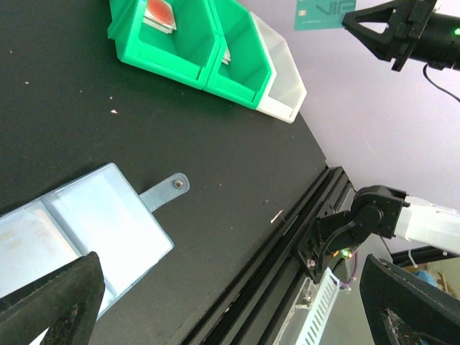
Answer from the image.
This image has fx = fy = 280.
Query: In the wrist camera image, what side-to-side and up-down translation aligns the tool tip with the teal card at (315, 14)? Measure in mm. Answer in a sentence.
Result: Along its own axes, the gripper should go toward the teal card at (315, 14) by 121 mm to the right and 107 mm up.
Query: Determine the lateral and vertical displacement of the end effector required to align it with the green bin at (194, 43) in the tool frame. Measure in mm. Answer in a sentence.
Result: In the plane normal to the approach direction, the tool must move to align with the green bin at (194, 43) by 57 mm to the left and 67 mm up.
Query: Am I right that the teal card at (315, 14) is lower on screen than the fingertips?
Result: No.
